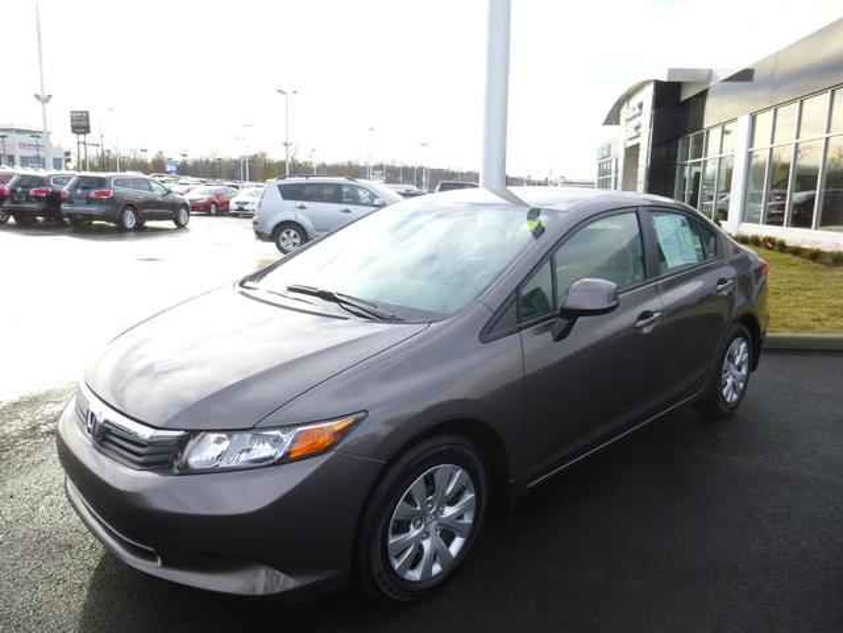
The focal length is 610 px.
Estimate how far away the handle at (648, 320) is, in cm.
285.4
